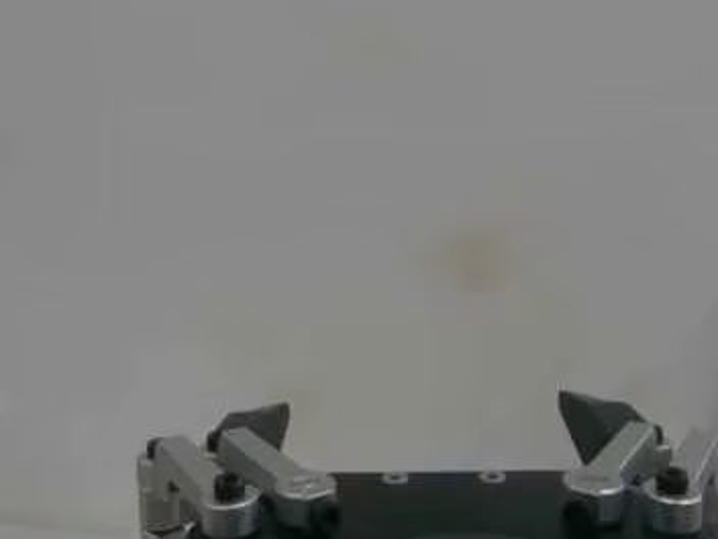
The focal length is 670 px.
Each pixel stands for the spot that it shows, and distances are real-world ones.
What distance is there between point [486, 374] and point [41, 468]? Reply in plain English.

Measured point to point, point [486, 374] and point [41, 468] are 44.5 cm apart.

What's the depth to point [41, 468]? Reply in plain English.

The z-distance from the camera to point [41, 468] is 66.0 cm.

What's the distance from my viewpoint to point [198, 419]? Reply in plain English.

Seen from the camera, point [198, 419] lies at a depth of 67.3 cm.

What is the Euclidean distance between point [270, 160] and point [372, 88]? Reply in plain English.

The actual distance between point [270, 160] and point [372, 88] is close to 12.8 cm.

